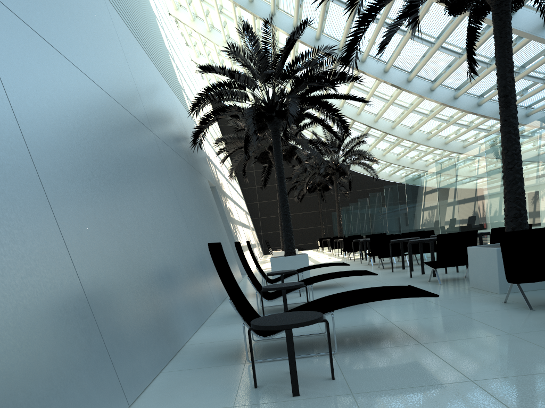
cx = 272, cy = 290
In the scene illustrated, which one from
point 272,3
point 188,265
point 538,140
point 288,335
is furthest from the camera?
point 272,3

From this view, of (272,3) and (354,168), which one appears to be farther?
(354,168)

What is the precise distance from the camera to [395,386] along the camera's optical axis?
128 inches

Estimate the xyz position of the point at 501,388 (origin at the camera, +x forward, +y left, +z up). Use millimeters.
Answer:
(2982, -1469, -630)

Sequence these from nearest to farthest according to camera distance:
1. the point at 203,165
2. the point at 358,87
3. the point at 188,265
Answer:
the point at 188,265 → the point at 203,165 → the point at 358,87

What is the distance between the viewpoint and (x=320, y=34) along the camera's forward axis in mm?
17238

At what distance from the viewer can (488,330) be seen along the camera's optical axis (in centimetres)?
450

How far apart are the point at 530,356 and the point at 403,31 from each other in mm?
14435

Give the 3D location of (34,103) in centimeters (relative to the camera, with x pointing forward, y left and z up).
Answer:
(363, 186, 146)

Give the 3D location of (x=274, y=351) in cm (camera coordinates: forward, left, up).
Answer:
(467, -2, -62)

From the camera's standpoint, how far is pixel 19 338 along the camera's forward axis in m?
2.43

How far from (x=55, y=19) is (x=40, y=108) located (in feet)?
6.05

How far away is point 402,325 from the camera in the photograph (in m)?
5.19

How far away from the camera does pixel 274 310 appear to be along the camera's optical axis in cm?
738

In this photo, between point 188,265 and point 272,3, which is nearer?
point 188,265

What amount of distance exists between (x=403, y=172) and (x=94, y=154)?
33.9m

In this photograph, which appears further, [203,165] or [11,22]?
[203,165]

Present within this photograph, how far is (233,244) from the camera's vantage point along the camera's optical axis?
16487 millimetres

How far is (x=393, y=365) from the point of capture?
374 cm

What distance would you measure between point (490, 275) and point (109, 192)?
17.2 feet

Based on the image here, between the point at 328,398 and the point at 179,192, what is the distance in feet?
21.0

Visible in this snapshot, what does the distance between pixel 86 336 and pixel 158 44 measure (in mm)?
13137

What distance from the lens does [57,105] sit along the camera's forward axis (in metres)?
4.09
